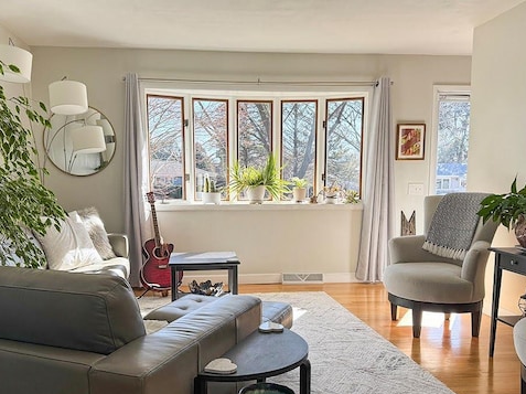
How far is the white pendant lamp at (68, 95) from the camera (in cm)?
380.1
